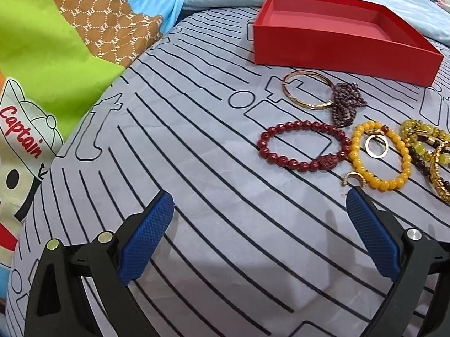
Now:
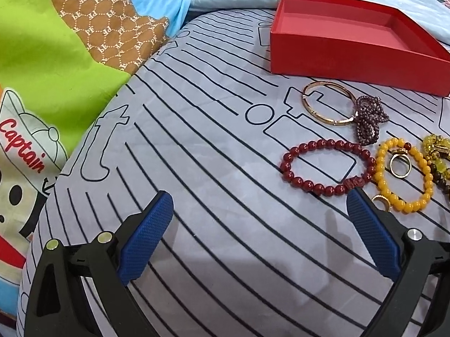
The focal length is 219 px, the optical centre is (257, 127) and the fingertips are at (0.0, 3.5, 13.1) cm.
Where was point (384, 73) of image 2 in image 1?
[364, 63]
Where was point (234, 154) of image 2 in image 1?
[216, 134]
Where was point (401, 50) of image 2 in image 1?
[381, 40]
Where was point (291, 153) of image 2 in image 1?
[268, 132]
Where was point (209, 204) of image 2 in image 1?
[190, 177]
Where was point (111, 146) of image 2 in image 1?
[104, 129]
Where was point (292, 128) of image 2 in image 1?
[271, 111]
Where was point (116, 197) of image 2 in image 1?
[107, 175]
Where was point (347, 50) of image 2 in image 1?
[328, 42]
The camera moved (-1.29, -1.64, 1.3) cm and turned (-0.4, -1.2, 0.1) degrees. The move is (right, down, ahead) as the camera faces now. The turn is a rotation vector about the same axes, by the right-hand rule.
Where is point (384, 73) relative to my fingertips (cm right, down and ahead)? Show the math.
Same point in image 1: (364, 63)
Lens distortion: too large to triangulate
Estimated depth ≈ 20.6 cm
Right of the camera ≈ 13.8 cm
Down from the camera ≈ -5.9 cm
Offset = (right, down, depth) − fingertips = (13.8, -5.9, 20.6) − (0.0, 3.5, 13.1) = (13.8, -9.4, 7.5) cm
Would closing now pinch that exact spot? no
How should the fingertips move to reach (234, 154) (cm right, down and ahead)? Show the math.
Same point in image 1: (216, 134)
Lens distortion: small
With the camera's turn undone = (216, 134) rotated by (0.4, 1.2, -0.1) degrees = (221, 133)
Disparity in y = 133 − 154 = -21 px
Pixels from centre = 133 − 127 = 6 px
Depth = (focal length × move down − pixels from centre × move ahead) ÷ disparity = (219 × (-1.64) − 6 × 1.3) ÷ (-21) = (-359.16 − 7.8) ÷ (-21) = -366.96 ÷ (-21) = 17.5 cm
Right of the camera = (x − centre x) × depth ÷ focal length = (234 − 257) × 17.5 ÷ 219 = -1.8 cm
Down from the camera = (y − centre y) × depth ÷ focal length = (154 − 127) × 17.5 ÷ 219 = 2.2 cm
Offset = (right, down, depth) − fingertips = (-1.8, 2.2, 17.5) − (0.0, 3.5, 13.1) = (-1.8, -1.3, 4.4) cm
Would closing now pinch that exact spot? no
